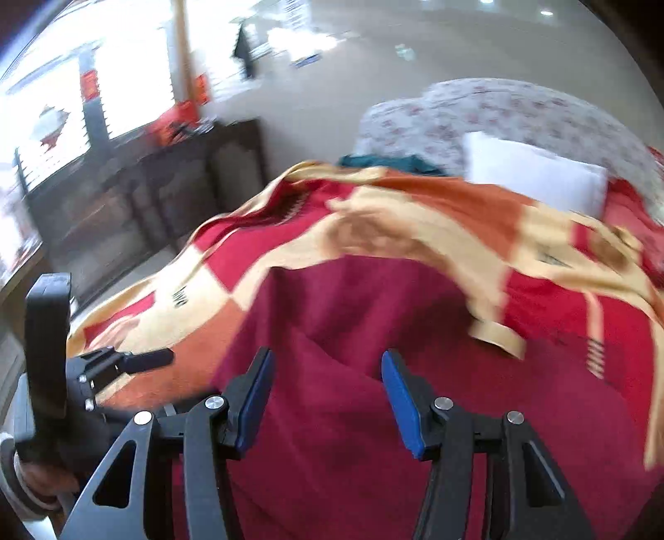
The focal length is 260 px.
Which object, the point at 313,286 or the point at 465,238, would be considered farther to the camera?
the point at 465,238

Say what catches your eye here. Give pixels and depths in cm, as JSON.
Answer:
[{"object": "small tan tag", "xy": [500, 339], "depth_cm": 17.1}]

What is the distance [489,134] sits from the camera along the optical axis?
0.51m

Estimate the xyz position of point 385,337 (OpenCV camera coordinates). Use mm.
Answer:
(37, 32, 156)

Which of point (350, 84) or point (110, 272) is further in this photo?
point (110, 272)

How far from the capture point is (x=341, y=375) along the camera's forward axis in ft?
0.49

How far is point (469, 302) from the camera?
216mm

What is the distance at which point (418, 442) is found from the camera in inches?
2.43

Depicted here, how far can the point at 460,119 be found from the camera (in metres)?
0.55

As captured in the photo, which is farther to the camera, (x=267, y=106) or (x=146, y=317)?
(x=267, y=106)

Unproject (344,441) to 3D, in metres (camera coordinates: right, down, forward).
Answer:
(0.011, 0.097, 0.139)

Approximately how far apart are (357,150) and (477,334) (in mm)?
801

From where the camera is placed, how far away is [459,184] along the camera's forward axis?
1.089ft

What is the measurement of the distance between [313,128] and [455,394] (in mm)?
1444

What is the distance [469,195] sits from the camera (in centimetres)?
32.0

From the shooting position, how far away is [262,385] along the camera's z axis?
0.298 feet

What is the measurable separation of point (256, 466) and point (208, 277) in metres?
0.24

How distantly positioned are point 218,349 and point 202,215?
2.30 m
